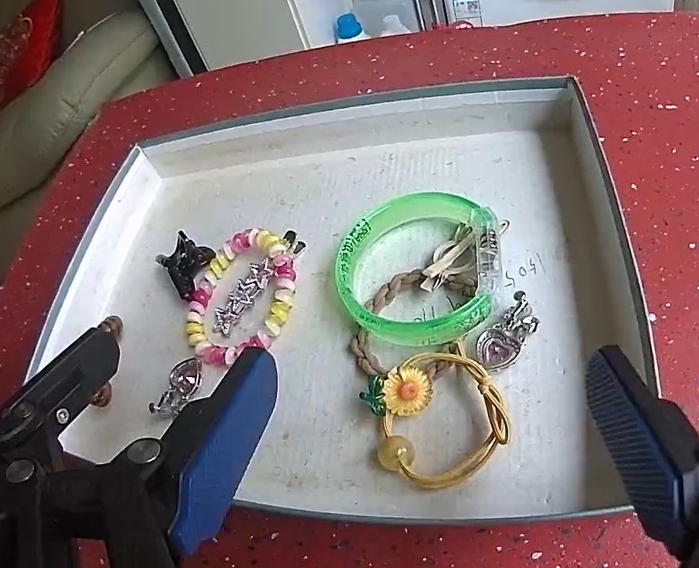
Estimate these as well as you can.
Could you check which is nearer to the camera, point column 696, row 160 or point column 316, row 146?
Point column 696, row 160 is closer.
how far away is point column 541, row 299 from point column 316, row 146
My estimate is 16.6 cm.
Which is nearest the camera out of point column 664, row 359 and point column 247, row 389?
point column 247, row 389
How far would I have to move to get from point column 247, row 389 to point column 531, row 252 in a straight line?
Approximately 15.0 cm.
Calculate the distance from point column 696, row 160 to point column 375, row 454.
Best guess: 22.2 cm.
What is the distance between the camera and point column 541, row 299?
The depth is 19.0 cm.
